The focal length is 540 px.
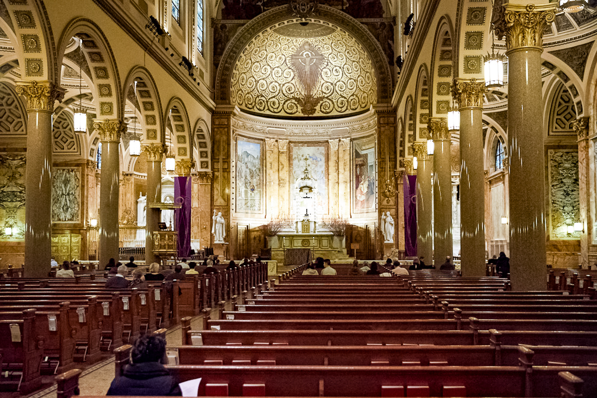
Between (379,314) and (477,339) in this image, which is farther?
(379,314)

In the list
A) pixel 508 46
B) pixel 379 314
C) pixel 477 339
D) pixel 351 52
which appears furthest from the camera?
pixel 351 52

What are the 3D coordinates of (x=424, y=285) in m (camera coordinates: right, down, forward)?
(2.39, 1.64, 10.34)

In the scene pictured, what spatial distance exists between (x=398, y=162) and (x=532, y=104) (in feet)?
66.3

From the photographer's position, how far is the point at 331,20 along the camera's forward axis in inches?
1193

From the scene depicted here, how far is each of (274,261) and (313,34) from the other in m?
13.9

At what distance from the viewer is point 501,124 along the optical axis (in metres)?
28.0

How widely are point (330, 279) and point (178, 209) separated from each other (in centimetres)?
1648

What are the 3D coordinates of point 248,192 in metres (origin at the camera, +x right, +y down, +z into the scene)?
(-3.03, -0.43, 33.06)

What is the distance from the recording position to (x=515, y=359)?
14.4 ft

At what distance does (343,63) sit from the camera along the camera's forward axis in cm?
3322

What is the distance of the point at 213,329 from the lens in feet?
18.8

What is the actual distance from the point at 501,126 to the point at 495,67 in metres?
18.0

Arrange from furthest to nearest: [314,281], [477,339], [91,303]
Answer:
[314,281], [91,303], [477,339]

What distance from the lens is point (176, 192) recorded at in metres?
26.5

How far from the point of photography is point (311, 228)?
3294 centimetres

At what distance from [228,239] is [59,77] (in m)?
17.1

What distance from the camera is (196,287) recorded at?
510 inches

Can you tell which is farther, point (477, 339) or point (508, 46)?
point (508, 46)

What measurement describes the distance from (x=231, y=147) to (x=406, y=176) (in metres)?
11.2

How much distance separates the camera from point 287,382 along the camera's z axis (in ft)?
12.7

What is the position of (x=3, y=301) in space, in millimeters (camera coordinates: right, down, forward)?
(-4350, 1514, 8016)

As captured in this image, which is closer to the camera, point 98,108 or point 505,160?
point 98,108
